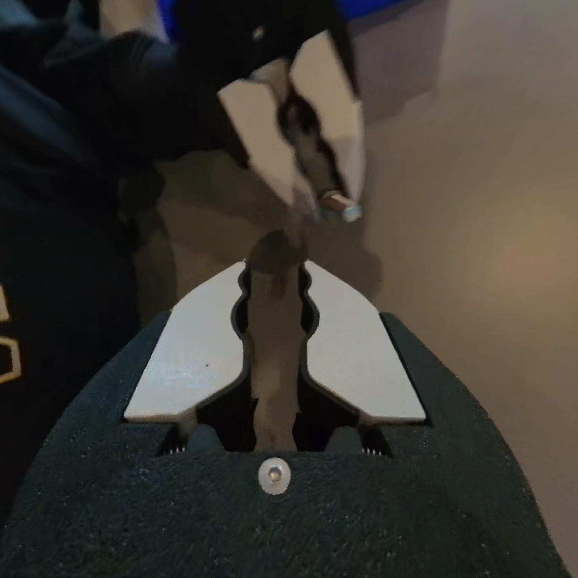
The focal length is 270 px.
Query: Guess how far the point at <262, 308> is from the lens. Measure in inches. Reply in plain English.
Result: The distance between the lens and the point at <262, 308> is 8.2 inches.
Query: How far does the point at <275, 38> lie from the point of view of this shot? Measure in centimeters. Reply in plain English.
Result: The z-distance from the camera to the point at <275, 38> is 14.8 centimeters.
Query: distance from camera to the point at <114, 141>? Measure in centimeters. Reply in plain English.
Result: The point at <114, 141> sits 23.7 centimeters from the camera.
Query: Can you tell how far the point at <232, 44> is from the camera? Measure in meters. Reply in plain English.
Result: In this image, the depth of the point at <232, 44> is roughly 0.145 meters.
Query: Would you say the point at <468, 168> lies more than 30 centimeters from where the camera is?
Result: No
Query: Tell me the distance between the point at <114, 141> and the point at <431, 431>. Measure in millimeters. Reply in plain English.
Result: Measured point to point, the point at <114, 141> and the point at <431, 431> are 307 millimeters apart.
